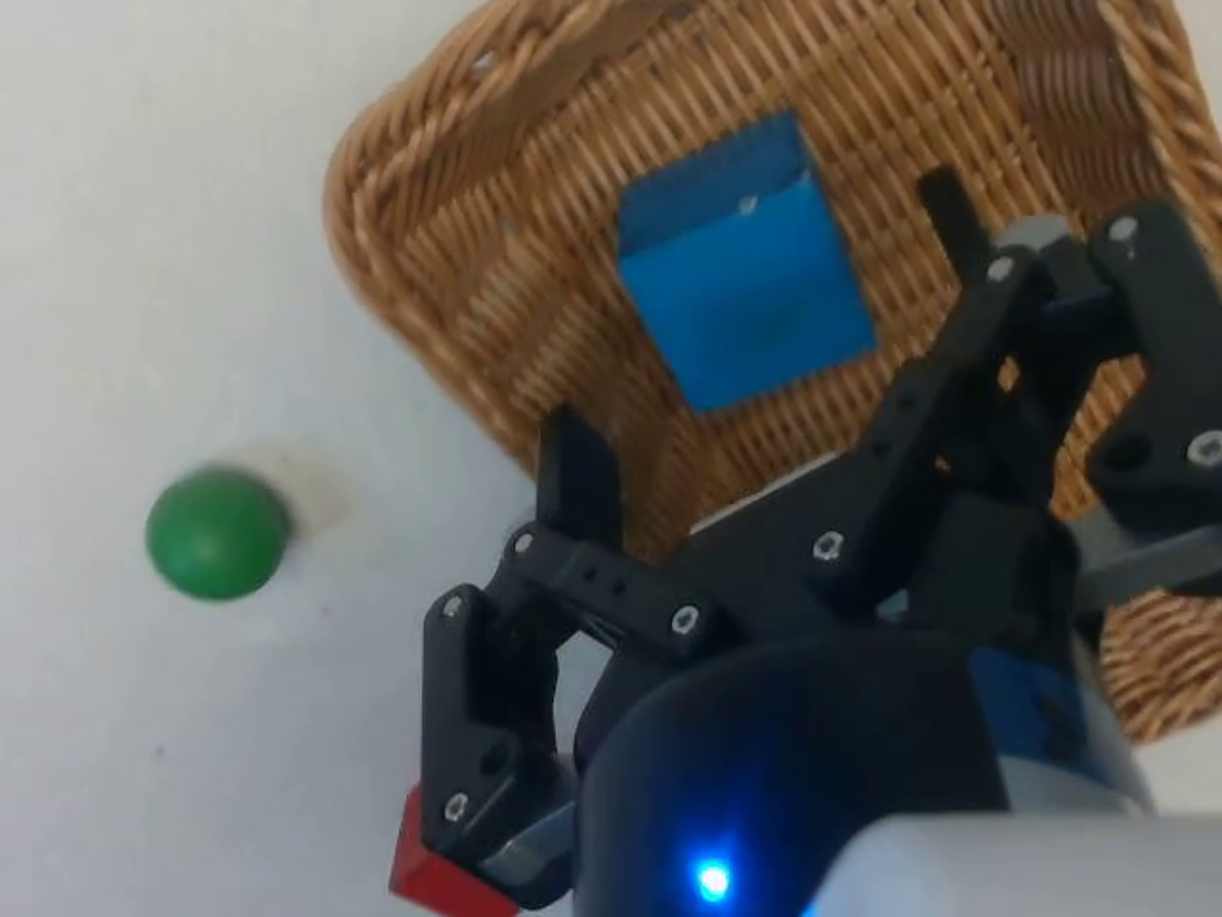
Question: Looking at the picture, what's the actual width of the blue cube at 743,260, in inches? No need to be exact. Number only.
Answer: 2

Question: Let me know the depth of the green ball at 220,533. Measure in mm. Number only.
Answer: 373

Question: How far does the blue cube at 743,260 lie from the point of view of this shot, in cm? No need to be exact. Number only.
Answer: 27

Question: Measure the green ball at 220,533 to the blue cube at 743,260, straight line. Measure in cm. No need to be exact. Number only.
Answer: 20

